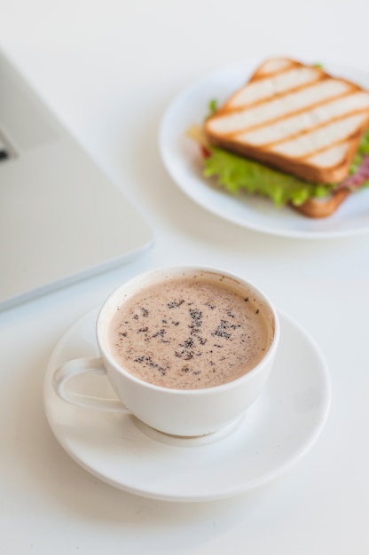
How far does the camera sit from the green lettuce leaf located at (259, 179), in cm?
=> 75.7
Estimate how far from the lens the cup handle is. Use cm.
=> 52.9
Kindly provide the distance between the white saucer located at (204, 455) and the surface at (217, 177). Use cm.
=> 30.6
